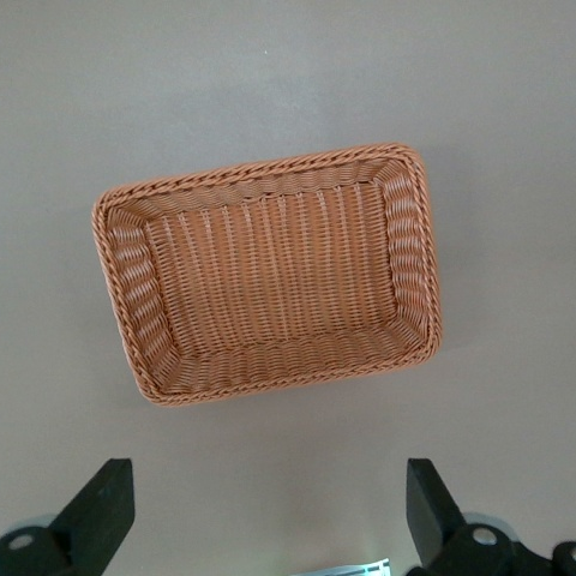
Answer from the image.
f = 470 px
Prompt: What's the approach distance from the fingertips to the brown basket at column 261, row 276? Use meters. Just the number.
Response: 0.387

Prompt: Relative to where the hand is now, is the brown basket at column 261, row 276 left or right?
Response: left

